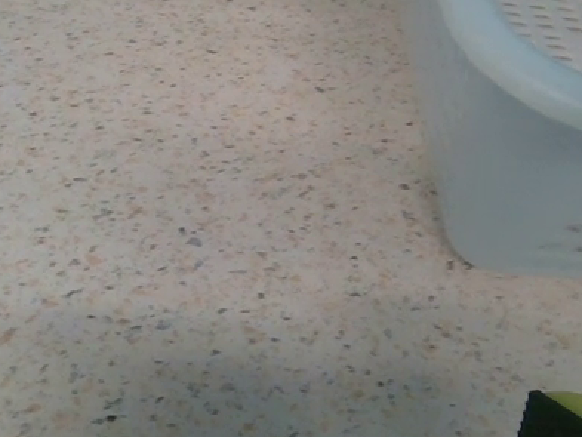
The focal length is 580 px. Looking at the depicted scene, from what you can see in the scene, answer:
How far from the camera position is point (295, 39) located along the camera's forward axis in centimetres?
29.9

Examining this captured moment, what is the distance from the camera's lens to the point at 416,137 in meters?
0.26

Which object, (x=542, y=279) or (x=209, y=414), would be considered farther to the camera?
(x=542, y=279)

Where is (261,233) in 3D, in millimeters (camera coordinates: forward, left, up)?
(217, 11, -5)

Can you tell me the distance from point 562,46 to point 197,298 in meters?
0.24

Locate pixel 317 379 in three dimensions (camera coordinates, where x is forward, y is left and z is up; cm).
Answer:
(18.4, -0.8, -5.0)

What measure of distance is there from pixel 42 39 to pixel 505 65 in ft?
0.76

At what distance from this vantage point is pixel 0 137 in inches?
9.02

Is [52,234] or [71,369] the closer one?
[71,369]

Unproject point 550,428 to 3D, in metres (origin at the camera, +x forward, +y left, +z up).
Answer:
(0.091, -0.038, -0.031)

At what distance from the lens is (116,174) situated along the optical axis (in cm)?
22.5

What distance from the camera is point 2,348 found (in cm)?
17.3

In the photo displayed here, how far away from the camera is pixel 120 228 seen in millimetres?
209

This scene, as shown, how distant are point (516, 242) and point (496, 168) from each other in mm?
40

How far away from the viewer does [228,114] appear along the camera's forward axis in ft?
0.84

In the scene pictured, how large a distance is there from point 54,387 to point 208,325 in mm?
51

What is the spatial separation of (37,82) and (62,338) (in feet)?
0.43

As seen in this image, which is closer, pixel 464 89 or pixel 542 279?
pixel 464 89

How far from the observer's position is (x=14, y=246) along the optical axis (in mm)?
197

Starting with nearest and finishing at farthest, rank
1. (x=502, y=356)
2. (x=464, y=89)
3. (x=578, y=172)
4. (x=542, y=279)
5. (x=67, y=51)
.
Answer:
(x=578, y=172), (x=464, y=89), (x=502, y=356), (x=542, y=279), (x=67, y=51)

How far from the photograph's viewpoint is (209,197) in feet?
0.74

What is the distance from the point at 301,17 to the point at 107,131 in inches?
5.23

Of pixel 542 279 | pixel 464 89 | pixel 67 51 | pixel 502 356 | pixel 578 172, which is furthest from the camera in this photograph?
pixel 67 51
